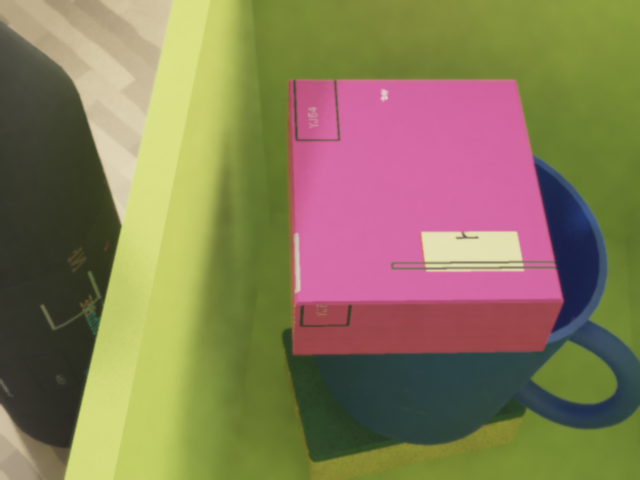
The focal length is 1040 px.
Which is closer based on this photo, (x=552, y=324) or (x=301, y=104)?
(x=552, y=324)

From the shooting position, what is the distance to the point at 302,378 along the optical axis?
1.440 feet

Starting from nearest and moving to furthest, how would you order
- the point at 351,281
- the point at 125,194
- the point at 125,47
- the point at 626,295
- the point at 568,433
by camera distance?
the point at 351,281, the point at 568,433, the point at 626,295, the point at 125,194, the point at 125,47

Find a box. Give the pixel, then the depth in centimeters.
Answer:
(415, 219), 31.6 centimeters

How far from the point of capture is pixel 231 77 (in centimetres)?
36.1

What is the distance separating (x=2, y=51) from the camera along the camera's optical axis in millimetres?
294

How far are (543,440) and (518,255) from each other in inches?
7.13

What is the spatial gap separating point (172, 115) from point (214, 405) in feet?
0.451

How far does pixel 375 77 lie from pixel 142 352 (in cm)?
21.0

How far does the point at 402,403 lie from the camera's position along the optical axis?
385mm

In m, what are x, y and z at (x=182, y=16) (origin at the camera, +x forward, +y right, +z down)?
(0.304, -0.040, -0.065)

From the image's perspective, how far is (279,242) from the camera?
20.35 inches

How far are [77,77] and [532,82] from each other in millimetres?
270

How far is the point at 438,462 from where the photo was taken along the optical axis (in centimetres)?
45.9

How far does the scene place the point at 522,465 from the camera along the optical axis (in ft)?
1.502

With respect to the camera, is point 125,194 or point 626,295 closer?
point 626,295

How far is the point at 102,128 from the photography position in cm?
55.7

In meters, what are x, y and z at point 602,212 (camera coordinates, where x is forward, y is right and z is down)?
(0.498, 0.135, -0.013)
